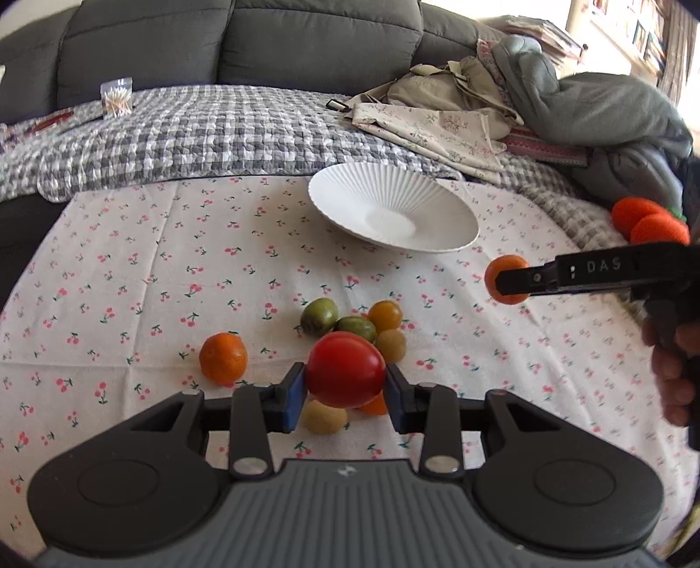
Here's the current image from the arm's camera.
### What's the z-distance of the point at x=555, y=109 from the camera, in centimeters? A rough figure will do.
54

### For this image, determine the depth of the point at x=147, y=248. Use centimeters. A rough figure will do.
31

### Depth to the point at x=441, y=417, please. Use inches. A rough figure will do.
3

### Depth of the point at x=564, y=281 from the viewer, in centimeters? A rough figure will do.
15

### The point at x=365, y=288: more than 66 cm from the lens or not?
No

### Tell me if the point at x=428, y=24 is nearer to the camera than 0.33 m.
No

